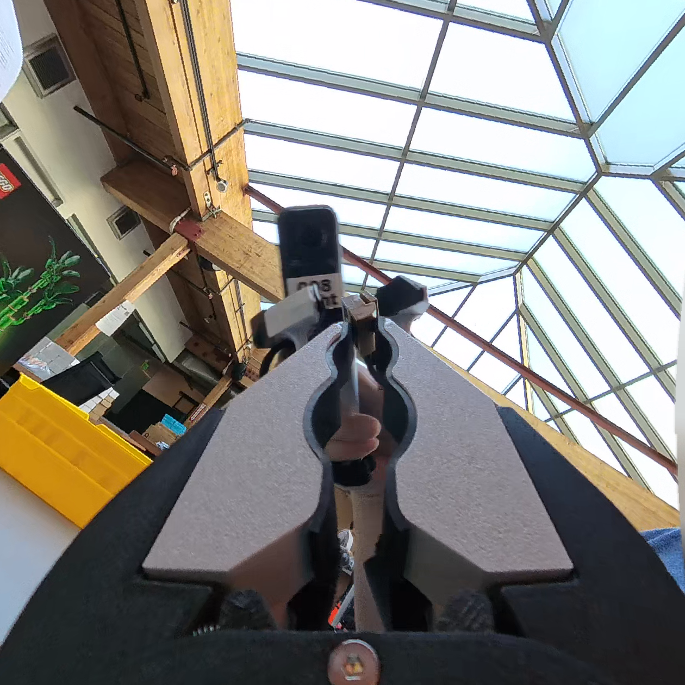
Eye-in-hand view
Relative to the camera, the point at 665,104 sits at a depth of 12.7 ft.
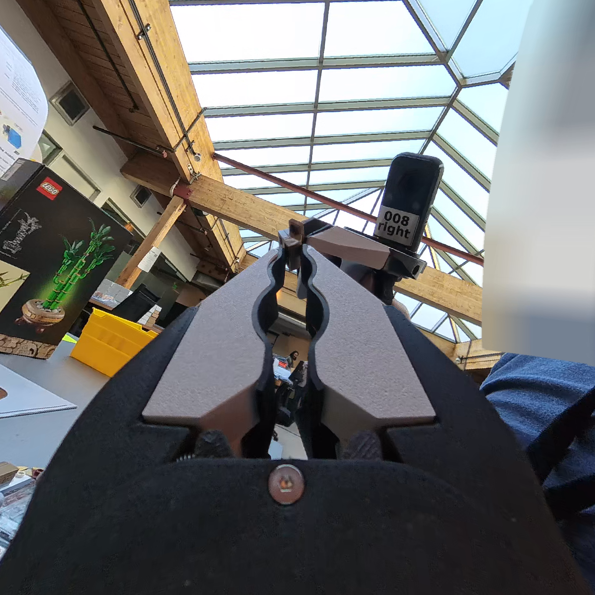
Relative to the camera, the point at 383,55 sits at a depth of 13.8 ft.
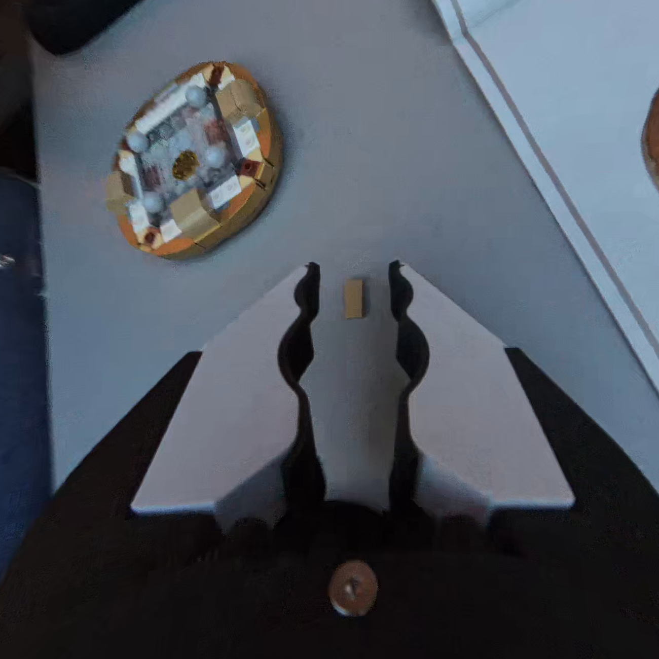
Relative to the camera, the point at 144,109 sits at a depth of 0.7 ft.
